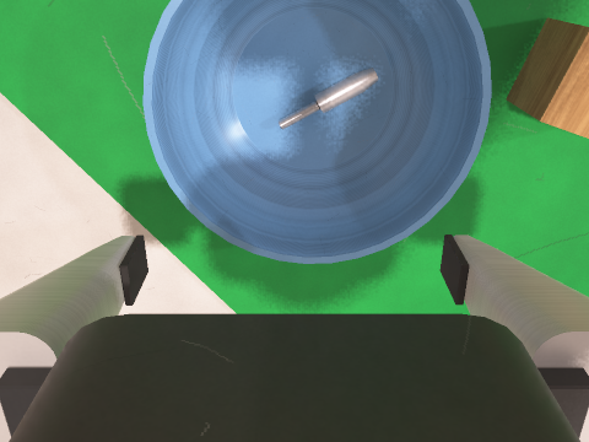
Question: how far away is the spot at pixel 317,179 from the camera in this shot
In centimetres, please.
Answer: Roughly 23.5 centimetres from the viewpoint.

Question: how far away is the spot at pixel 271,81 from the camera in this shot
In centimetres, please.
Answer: Roughly 22.0 centimetres from the viewpoint.

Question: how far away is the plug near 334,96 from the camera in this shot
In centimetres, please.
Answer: Roughly 21.5 centimetres from the viewpoint.

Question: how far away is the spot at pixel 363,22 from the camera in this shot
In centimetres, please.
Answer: Roughly 21.0 centimetres from the viewpoint.

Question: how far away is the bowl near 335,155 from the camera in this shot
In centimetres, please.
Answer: Roughly 23.3 centimetres from the viewpoint.

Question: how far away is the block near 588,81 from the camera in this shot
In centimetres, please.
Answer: Roughly 19.2 centimetres from the viewpoint.

